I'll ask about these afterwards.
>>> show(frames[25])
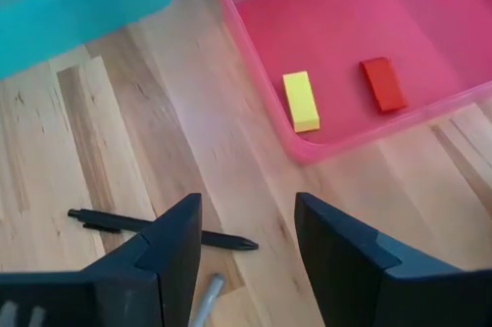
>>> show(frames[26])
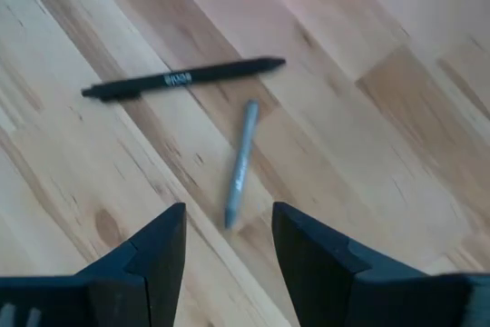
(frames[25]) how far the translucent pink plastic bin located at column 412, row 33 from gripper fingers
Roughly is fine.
roughly 26 cm

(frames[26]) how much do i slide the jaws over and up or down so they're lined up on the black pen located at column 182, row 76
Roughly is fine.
left 3 cm; up 4 cm

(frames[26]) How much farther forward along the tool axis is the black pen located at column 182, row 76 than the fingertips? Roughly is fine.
roughly 12 cm

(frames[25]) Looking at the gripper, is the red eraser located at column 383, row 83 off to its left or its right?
right

